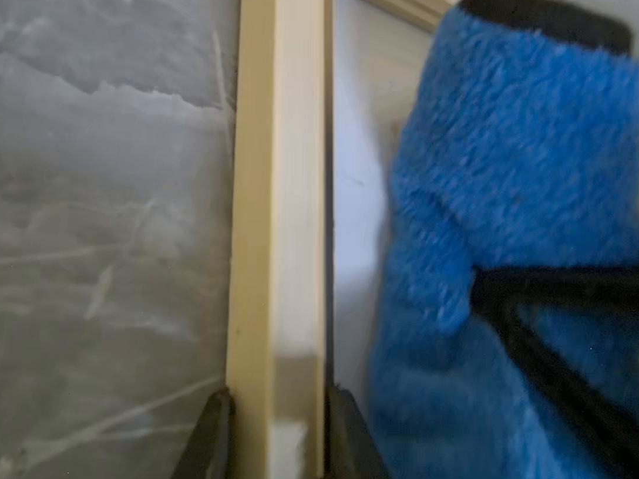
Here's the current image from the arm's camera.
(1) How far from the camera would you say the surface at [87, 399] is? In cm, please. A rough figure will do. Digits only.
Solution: 8
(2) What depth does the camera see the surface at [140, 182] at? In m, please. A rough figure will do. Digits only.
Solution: 0.09
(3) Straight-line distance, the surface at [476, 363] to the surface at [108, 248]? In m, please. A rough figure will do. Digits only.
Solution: 0.09
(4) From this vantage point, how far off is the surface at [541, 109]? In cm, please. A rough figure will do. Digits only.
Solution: 10
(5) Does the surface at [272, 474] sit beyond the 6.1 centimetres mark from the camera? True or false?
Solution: True
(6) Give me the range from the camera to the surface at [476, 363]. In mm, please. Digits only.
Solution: 109
